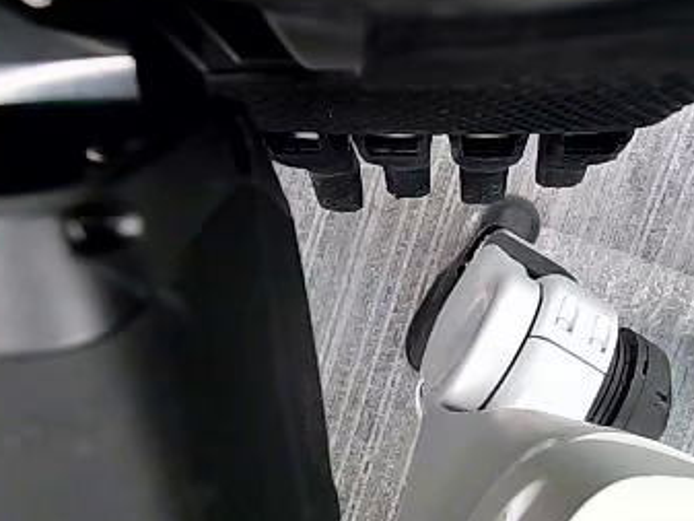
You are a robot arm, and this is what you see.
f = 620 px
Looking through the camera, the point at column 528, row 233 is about 61.3 centimetres away.
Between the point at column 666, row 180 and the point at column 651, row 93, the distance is 60.0 centimetres.
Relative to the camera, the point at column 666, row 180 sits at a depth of 59.8 centimetres.
